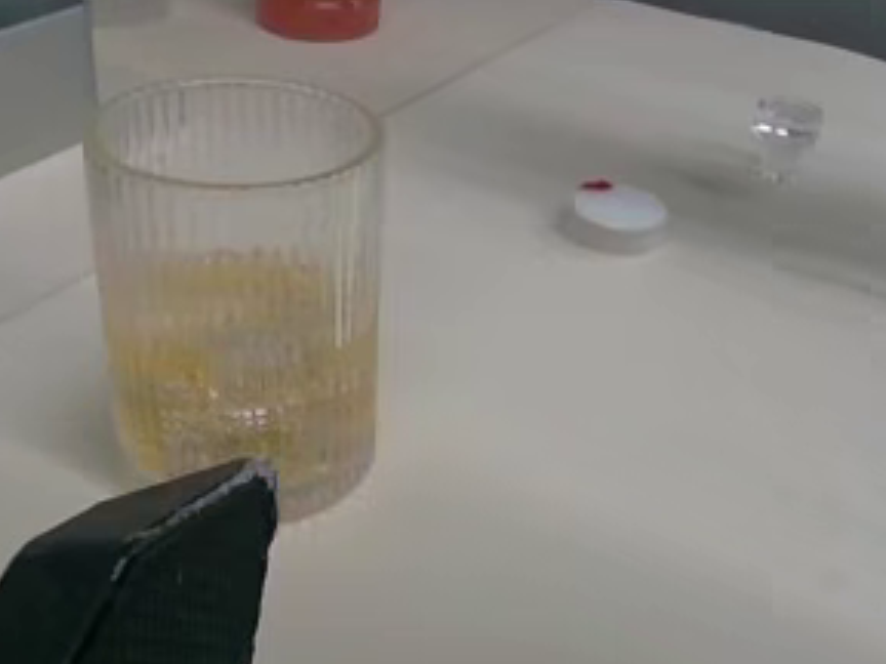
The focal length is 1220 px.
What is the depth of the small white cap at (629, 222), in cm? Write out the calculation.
Physical size: about 3.8 cm
Edges: (566, 205), (664, 232)
Size in the image = sqrt((664 - 566)^2 + (232 - 205)^2) = 102 px
Depth = focal length * physical size / size in the image = 1220 * 3.8 / 102 = 45.5 cm
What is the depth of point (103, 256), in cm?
28.4
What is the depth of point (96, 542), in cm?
7.4
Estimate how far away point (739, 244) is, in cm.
46.6
